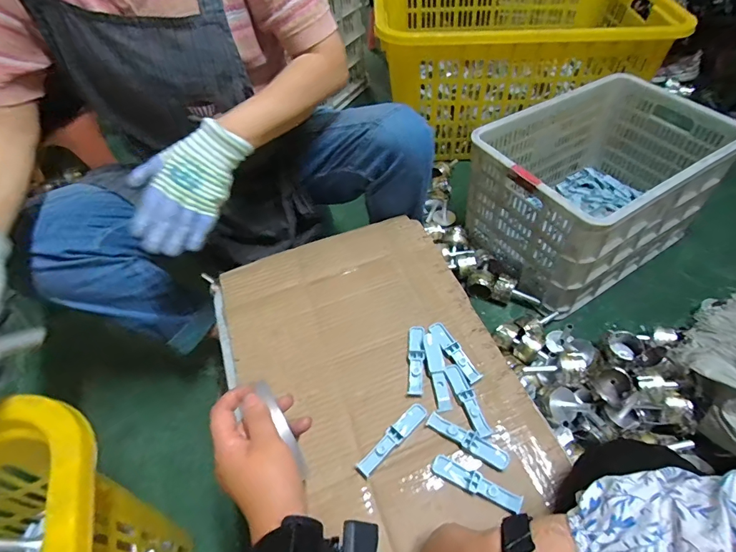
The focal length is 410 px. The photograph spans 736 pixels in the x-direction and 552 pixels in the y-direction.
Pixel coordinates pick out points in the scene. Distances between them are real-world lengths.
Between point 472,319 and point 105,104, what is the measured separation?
0.603m

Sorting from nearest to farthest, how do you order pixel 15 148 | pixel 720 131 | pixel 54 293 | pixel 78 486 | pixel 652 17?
pixel 78 486 < pixel 15 148 < pixel 54 293 < pixel 720 131 < pixel 652 17

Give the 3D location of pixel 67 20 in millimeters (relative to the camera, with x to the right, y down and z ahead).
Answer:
(-358, -308, 544)

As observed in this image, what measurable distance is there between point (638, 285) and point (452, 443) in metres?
0.741

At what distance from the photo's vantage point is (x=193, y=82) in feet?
1.933

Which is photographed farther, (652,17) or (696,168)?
(652,17)

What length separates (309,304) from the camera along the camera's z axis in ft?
2.055

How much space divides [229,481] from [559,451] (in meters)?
0.356

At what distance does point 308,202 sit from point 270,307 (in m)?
0.280

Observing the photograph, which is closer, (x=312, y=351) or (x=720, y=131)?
(x=312, y=351)

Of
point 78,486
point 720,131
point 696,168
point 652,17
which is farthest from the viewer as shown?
point 652,17

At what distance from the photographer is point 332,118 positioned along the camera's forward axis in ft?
2.340

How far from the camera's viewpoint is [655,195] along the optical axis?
0.689 meters

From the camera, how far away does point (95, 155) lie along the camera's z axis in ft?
4.287

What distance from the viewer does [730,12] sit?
4.400ft

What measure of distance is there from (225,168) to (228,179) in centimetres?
1.4

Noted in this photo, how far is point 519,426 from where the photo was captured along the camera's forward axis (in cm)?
48.0

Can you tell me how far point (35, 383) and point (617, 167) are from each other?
5.030ft

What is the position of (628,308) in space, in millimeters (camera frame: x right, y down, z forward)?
(612, 77, 905)

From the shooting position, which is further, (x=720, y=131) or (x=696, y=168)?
(x=720, y=131)

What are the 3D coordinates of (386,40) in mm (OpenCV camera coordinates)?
(51, -605, 1063)

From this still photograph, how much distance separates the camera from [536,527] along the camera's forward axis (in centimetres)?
30.4

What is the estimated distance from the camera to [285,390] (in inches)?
20.96
